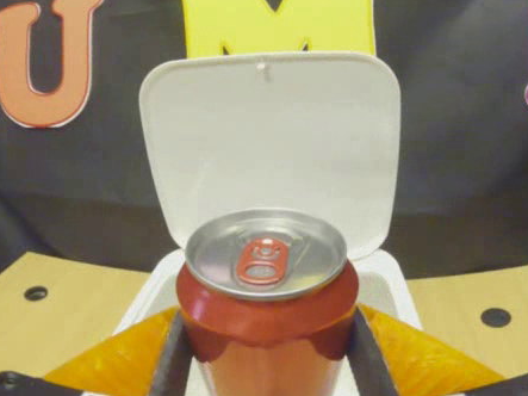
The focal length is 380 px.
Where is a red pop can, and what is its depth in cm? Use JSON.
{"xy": [266, 284], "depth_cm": 10.6}
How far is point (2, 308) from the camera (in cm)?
54.8
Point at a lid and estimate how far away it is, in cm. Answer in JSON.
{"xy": [271, 127], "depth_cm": 27.7}
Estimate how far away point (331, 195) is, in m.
0.30
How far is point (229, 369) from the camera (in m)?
0.11
